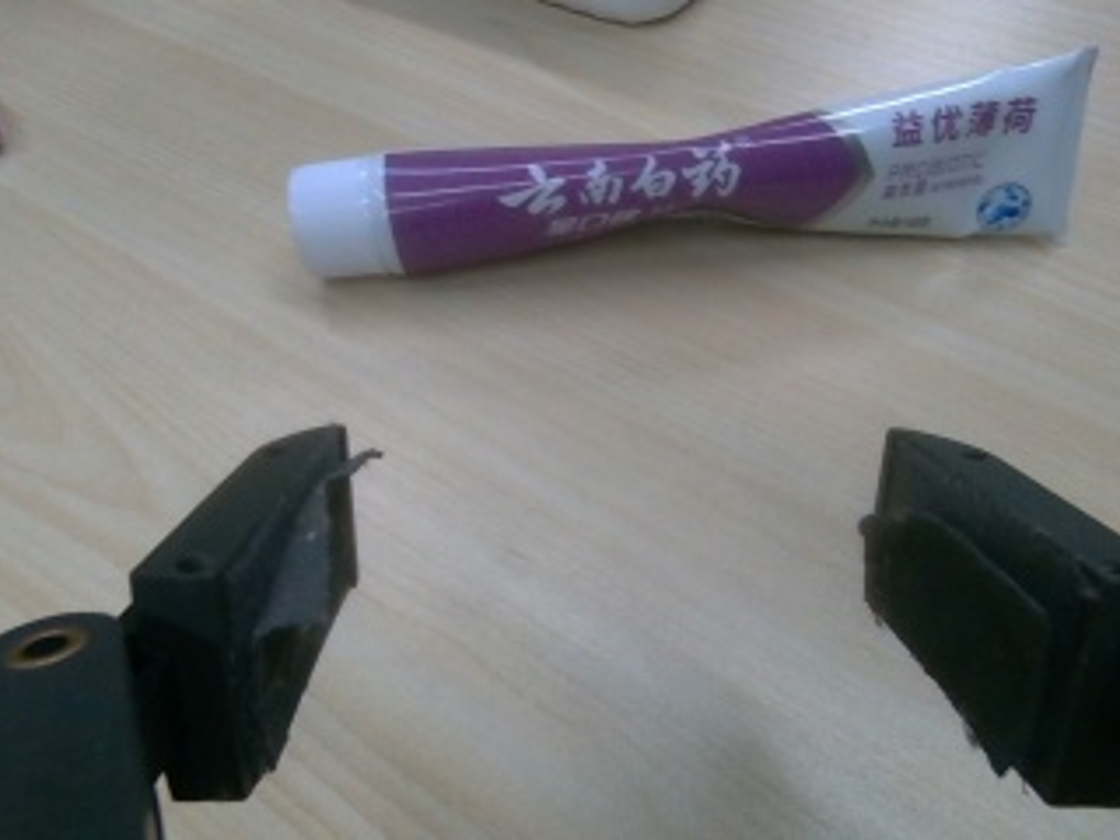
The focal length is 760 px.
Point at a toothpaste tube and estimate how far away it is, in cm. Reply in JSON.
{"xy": [946, 159], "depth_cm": 17.7}
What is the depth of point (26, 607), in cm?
14.4
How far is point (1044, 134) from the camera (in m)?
0.178
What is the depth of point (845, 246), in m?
0.195
